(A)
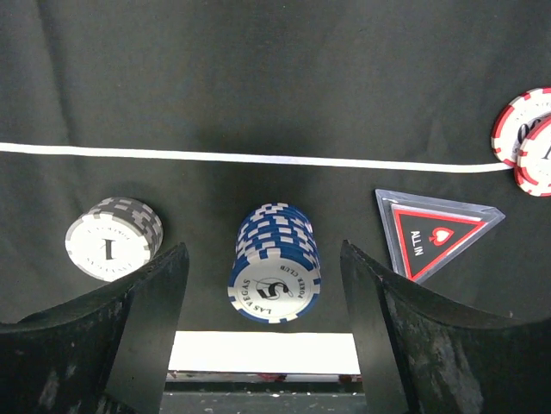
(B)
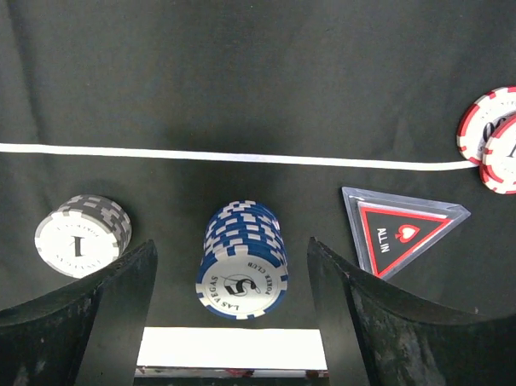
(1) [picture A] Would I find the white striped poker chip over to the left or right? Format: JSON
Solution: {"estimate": "right"}
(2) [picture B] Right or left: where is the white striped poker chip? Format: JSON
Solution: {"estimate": "right"}
